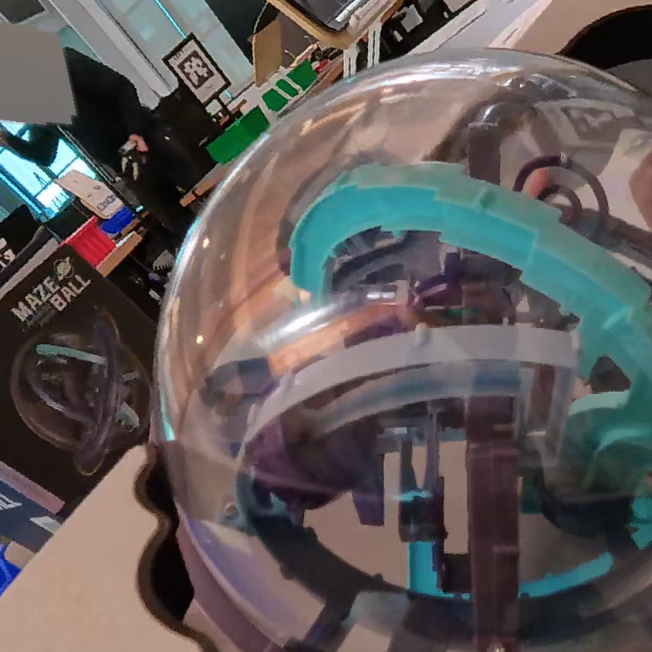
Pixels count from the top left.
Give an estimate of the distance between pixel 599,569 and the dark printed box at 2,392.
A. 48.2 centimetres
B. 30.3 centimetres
A
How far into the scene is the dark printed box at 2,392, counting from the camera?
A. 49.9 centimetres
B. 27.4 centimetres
A
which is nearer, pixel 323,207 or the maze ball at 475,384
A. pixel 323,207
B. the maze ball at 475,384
B
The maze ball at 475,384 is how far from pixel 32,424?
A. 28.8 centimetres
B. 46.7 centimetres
B
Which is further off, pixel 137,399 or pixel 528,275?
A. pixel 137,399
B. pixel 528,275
A
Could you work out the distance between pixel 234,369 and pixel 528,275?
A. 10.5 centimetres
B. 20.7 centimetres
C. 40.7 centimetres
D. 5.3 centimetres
D
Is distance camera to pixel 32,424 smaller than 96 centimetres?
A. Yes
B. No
A
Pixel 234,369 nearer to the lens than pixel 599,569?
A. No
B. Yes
A
